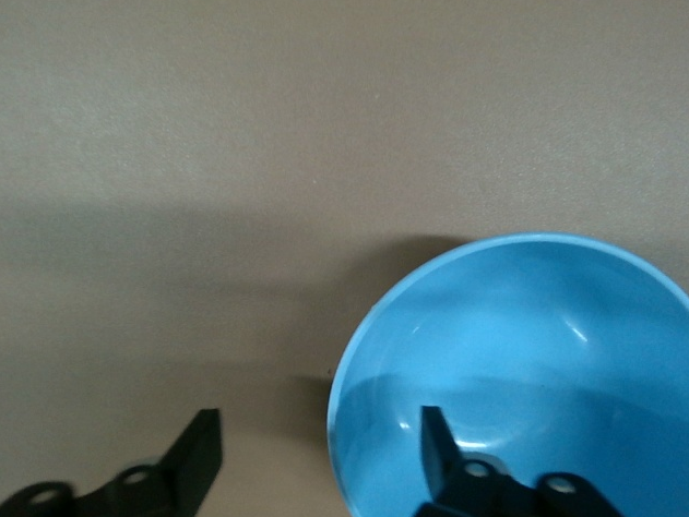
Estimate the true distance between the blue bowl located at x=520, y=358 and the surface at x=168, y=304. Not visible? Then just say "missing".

16.2 cm

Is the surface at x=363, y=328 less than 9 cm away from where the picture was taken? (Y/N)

N

